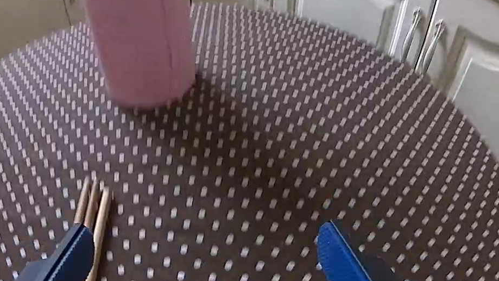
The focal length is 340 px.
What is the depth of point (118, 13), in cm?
21.6
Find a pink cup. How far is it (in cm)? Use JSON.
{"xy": [138, 15], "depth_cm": 21.8}
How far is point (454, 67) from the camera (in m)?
0.472
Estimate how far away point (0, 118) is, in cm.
27.9
